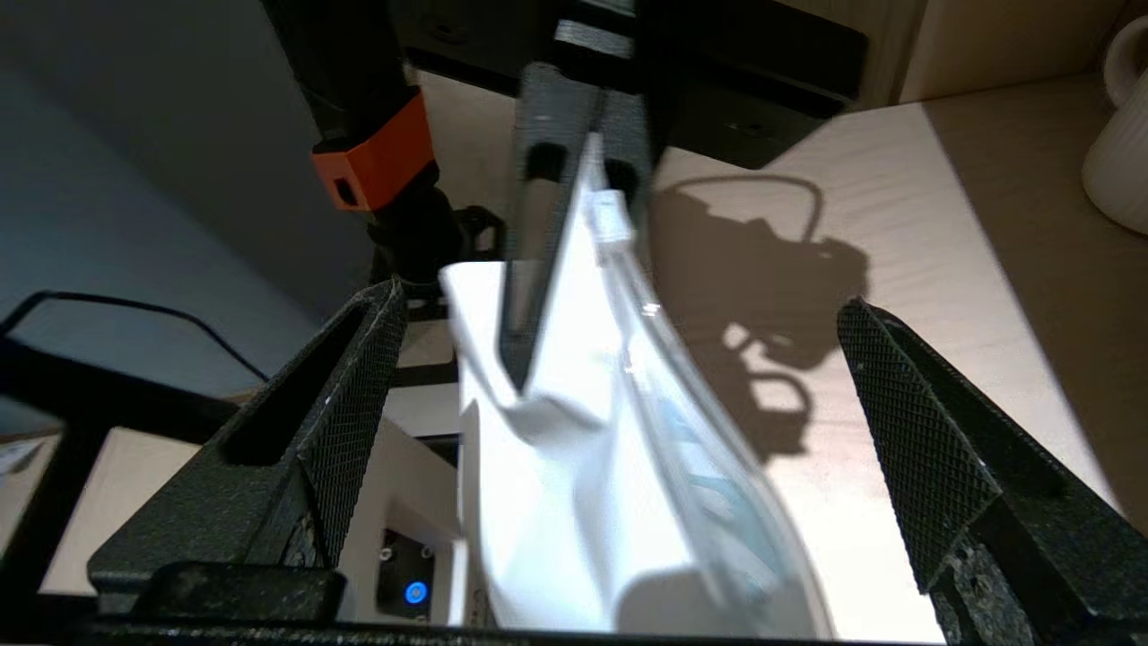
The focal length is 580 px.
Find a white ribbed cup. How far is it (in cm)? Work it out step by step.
Position in the image: (1114, 173)
Edges: (1115, 38), (1115, 220)
Span in the image = 220 − 38 = 182 px
True span ≈ 11.2 cm
Depth = focal length × true span / span in the image = 580 × 11.2 / 182 = 35.7 cm
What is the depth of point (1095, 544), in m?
0.065
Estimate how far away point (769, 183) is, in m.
0.417
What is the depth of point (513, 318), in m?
0.128
